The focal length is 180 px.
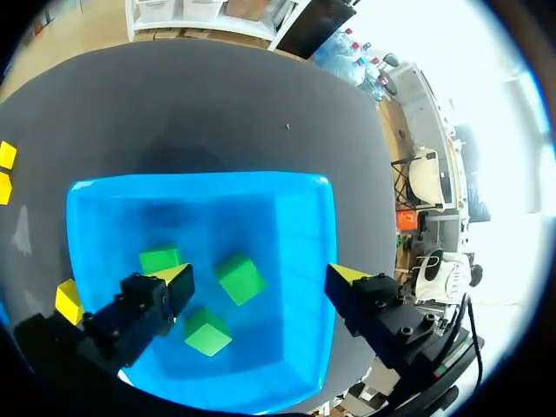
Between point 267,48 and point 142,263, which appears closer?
point 142,263

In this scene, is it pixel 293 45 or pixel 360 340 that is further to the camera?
pixel 293 45

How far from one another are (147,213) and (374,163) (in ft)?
1.019

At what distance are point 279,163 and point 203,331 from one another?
17.3 centimetres

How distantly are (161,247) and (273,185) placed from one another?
0.320ft

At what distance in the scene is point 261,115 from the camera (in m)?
0.185

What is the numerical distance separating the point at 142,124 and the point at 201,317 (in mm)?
185

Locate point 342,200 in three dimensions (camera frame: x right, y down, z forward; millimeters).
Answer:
(97, -3, 219)

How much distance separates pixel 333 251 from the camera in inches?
4.53

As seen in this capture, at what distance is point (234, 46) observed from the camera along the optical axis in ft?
0.587

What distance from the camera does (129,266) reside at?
12.0 centimetres

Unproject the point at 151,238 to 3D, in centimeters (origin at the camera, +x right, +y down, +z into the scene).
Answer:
(-9.7, 3.0, 13.2)

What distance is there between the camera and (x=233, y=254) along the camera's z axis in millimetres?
158

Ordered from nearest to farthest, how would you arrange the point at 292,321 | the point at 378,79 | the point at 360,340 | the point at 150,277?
the point at 150,277 → the point at 292,321 → the point at 360,340 → the point at 378,79

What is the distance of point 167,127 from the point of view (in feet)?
0.481

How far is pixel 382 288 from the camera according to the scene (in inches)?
2.40

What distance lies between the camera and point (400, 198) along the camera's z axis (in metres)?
1.539

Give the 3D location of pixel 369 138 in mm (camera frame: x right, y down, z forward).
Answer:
(172, -107, 258)

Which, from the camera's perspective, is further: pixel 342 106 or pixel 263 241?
pixel 342 106

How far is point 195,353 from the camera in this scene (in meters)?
0.132

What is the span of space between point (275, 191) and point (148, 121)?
145mm

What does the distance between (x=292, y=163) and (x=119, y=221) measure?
18.1 cm

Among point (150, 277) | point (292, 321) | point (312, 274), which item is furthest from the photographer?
point (292, 321)
